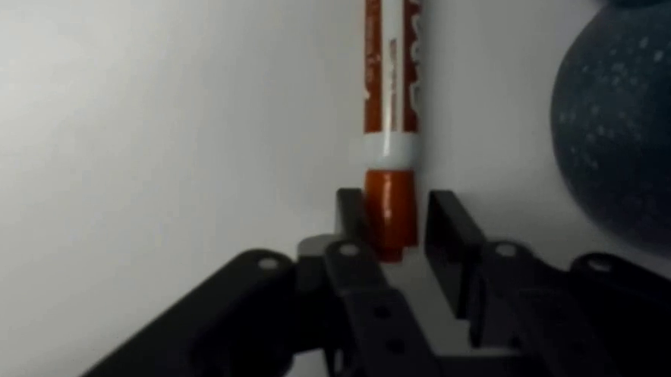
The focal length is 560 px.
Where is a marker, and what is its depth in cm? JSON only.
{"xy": [381, 125], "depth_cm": 16.9}
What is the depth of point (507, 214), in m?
0.184
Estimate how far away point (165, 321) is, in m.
0.101
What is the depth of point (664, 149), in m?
0.132
